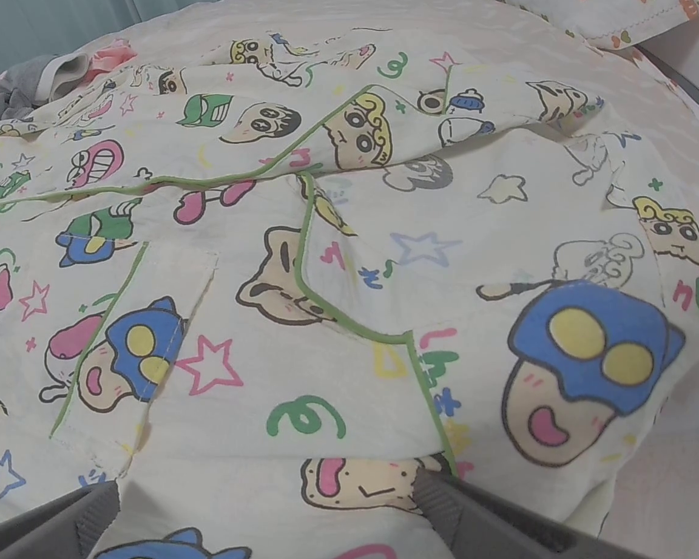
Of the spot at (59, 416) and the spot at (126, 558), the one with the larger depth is the spot at (59, 416).
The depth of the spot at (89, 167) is 170 millimetres.
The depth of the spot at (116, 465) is 68 millimetres.
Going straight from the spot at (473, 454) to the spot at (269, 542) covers 53 millimetres.
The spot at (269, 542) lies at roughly 57 millimetres from the camera.
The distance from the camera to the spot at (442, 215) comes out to 142 millimetres.
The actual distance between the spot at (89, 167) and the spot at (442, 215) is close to 228 millimetres.
